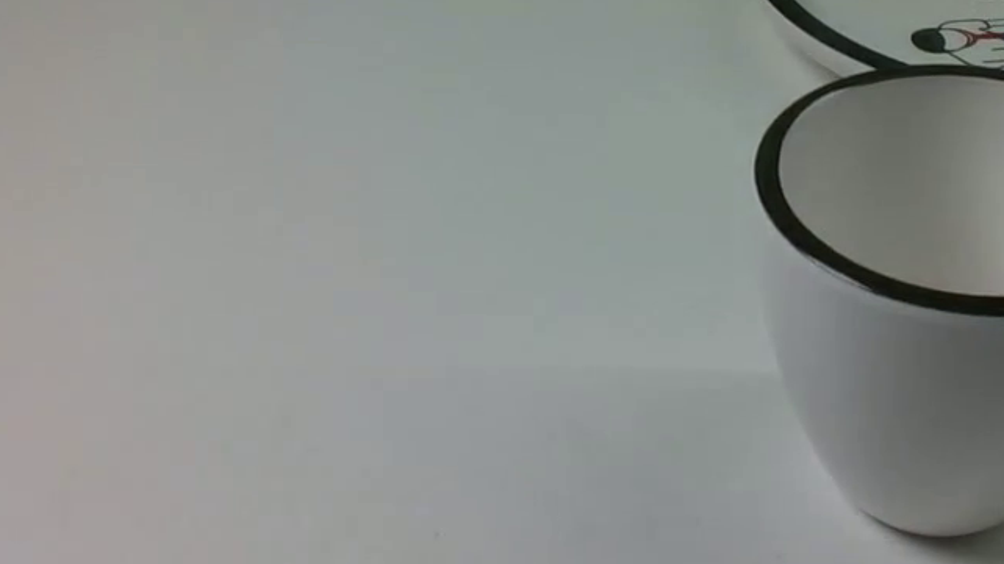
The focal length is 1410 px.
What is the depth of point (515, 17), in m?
0.467
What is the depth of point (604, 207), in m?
0.382
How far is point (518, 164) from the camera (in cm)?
39.9
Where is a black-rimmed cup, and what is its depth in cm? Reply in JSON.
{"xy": [956, 346], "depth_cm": 23.0}
